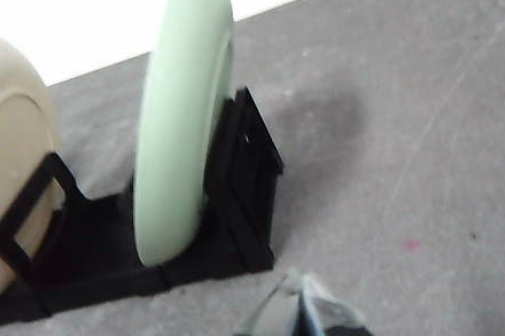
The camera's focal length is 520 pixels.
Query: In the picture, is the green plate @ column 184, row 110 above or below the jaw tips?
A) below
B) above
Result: B
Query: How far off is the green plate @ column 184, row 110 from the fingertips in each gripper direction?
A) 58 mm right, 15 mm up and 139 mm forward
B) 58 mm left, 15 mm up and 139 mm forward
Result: B
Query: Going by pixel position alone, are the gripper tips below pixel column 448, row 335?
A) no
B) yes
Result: A
